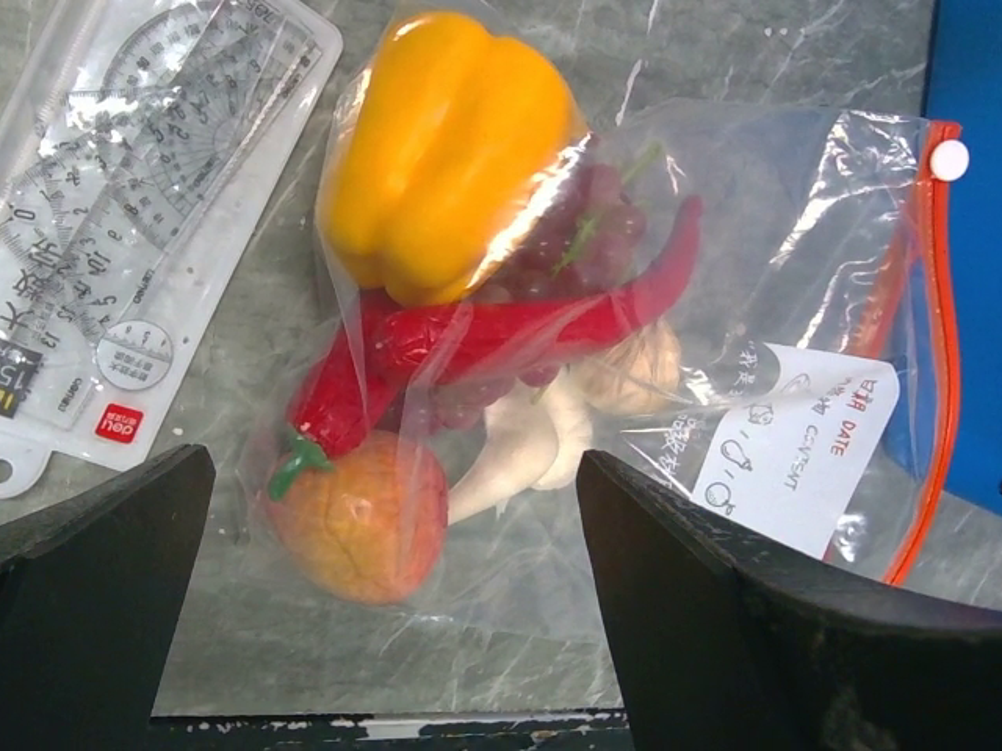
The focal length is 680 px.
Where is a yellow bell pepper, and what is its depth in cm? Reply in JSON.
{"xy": [468, 118], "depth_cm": 19.1}
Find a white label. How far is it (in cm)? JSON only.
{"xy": [796, 438], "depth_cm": 23.9}
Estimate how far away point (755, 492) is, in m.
0.24
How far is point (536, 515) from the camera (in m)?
0.33
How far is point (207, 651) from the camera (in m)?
0.27
